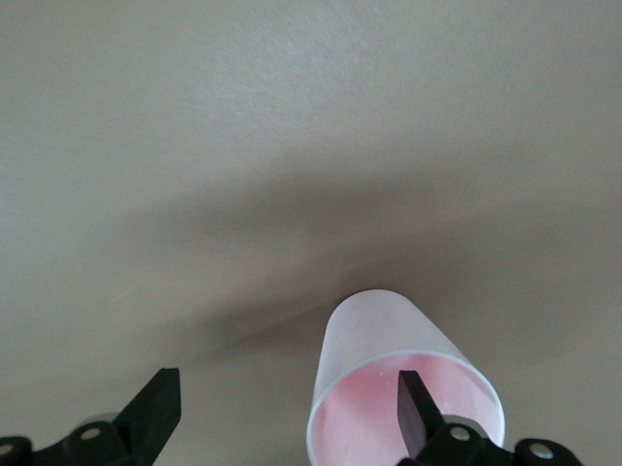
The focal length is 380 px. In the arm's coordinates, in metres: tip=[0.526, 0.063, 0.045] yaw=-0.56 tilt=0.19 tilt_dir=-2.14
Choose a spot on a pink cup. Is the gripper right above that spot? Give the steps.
Pink cup: pixel (379, 335)
Going straight down, the gripper lands at: (295, 320)
Gap right in the picture ≈ 0.038 m
Gap up in the picture ≈ 0.025 m (measured in the arm's xy plane; from this camera angle, the point appears below the landing spot)
Picture right, in the arm's axes = (cos(yaw), sin(yaw)) = (cos(-0.56), sin(-0.56)) = (0.847, -0.531)
Picture up, in the arm's axes = (-sin(yaw), cos(yaw)) = (0.531, 0.847)
Move = gap right × picture right + gap up × picture up = 0.038 × (0.847, -0.531) + 0.025 × (0.531, 0.847) = (0.045, 0.001) m
Goal = tip + move = (0.526, 0.063) + (0.045, 0.001) = (0.571, 0.064) m
Distance to move = √(0.045² + 0.001²) = 0.045 m
Lined up (within 0.02 m)? 0.045 ≥ 0.02, so no
